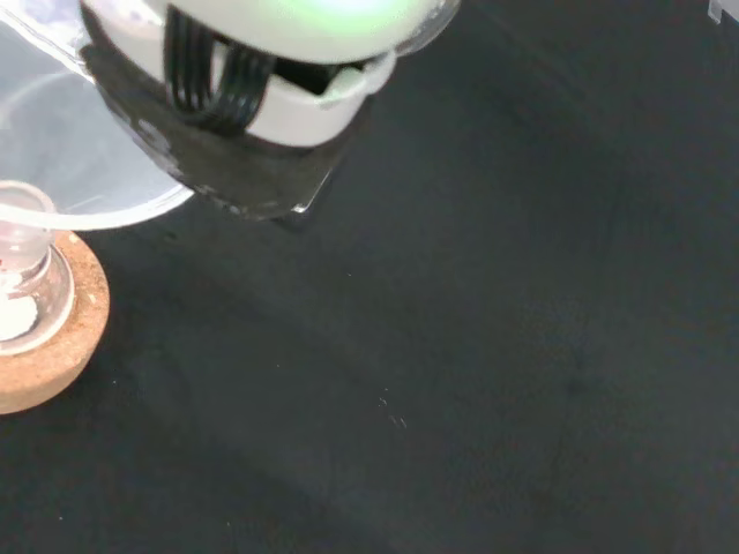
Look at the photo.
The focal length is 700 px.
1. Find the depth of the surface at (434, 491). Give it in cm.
About 36.2 cm.
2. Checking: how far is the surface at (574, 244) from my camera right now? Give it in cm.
Its depth is about 50.0 cm.
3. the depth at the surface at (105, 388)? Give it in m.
Looks like 0.306 m.
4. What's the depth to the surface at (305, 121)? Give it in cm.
I'd say 11.7 cm.
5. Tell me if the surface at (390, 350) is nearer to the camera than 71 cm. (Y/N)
Y
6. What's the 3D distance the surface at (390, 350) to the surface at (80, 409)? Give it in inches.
About 6.3 in, straight-line.
